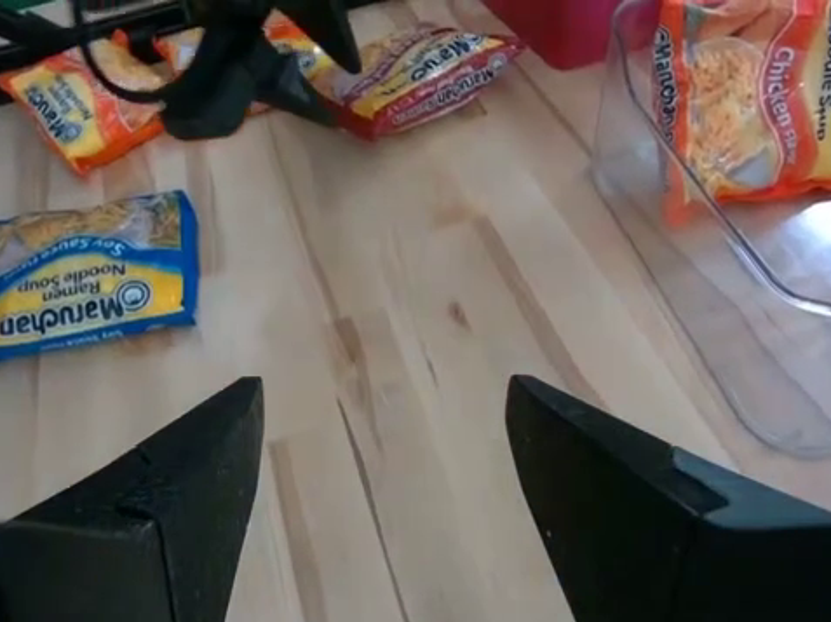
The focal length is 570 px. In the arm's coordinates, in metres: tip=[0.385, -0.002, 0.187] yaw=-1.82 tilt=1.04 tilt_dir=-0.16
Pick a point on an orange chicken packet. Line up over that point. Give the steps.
Orange chicken packet: pixel (753, 108)
Going straight down, the gripper lands at: (434, 607)
Error right in the image ≈ 0.210 m
Error up in the image ≈ 0.241 m
Image right, in the arm's axes = (cos(yaw), sin(yaw)) = (cos(-1.82), sin(-1.82)) = (-0.247, -0.969)
Image up, in the arm's axes = (-sin(yaw), cos(yaw)) = (0.969, -0.247)
Move = error right × image right + error up × image up = 0.210 × (-0.247, -0.969) + 0.241 × (0.969, -0.247) = (0.182, -0.263) m
Goal = tip + move = (0.385, -0.002) + (0.182, -0.263) = (0.567, -0.265) m
Distance to move = √(0.182² + (-0.263)²) = 0.320 m
Lined up before moving (within 0.02 m)? 0.320 ≥ 0.02, so no
